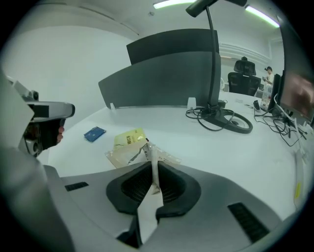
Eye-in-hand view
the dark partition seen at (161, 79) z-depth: 32 centimetres
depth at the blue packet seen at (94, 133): 27 centimetres
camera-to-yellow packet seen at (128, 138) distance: 22 centimetres
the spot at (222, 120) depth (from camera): 20 centimetres
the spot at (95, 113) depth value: 62 centimetres
